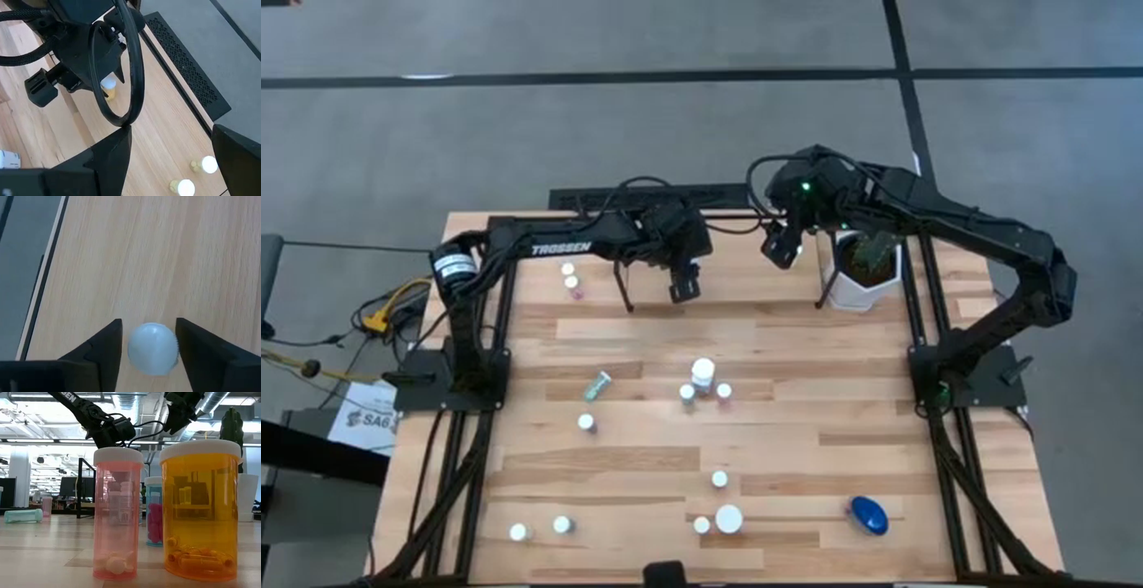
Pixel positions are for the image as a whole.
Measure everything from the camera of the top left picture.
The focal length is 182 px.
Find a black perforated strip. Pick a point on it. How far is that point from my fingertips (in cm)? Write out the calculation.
Where the fingertips would meet: at (173, 133), depth ≈ 10.9 cm
Black perforated strip: at (187, 61), depth ≈ 83.5 cm
Forward = object depth − fingertip depth = 83.5 − 10.9 = 72.6 cm
Right of the fingertips ≈ 13.4 cm
Down from the fingertips ≈ -20.3 cm
Straight-line distance = √(forward² + right² + down²) = √(72.6² + 13.4² + (-20.3)²) = 76.6 cm
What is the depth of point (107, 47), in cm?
19.6
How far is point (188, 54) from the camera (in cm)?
85.4
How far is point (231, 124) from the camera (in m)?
1.404
